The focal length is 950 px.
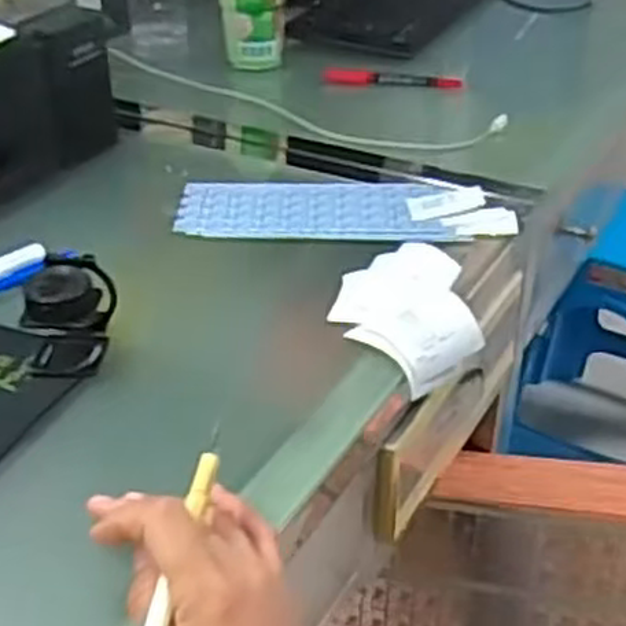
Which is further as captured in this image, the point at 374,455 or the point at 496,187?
the point at 496,187

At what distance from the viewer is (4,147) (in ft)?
2.507

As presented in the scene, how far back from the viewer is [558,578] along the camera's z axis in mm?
833

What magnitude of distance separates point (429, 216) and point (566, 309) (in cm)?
109.6

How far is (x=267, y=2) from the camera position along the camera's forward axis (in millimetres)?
1026

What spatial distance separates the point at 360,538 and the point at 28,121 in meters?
0.434

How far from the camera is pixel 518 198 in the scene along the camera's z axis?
2.512ft

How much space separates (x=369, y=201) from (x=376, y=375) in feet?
0.739

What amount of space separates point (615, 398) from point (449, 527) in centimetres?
109.5

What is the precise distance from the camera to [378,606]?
882 millimetres

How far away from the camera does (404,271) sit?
0.635 meters

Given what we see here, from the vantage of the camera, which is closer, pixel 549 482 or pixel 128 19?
pixel 549 482

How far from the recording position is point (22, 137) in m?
0.779

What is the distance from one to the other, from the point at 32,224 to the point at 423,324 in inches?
14.73

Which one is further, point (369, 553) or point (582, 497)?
point (582, 497)

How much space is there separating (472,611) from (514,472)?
13.9cm

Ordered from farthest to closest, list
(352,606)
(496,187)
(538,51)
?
(538,51), (352,606), (496,187)

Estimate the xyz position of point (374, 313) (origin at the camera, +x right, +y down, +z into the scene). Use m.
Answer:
(0.039, 0.001, 0.610)

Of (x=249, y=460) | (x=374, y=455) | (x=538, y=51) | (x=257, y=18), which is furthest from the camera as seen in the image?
(x=538, y=51)

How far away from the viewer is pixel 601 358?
5.953ft

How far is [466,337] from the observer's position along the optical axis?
59.2cm

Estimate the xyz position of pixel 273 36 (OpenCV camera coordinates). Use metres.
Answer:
(-0.042, -0.294, 1.042)

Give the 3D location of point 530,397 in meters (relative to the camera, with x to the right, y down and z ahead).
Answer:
(0.418, 0.163, 1.825)
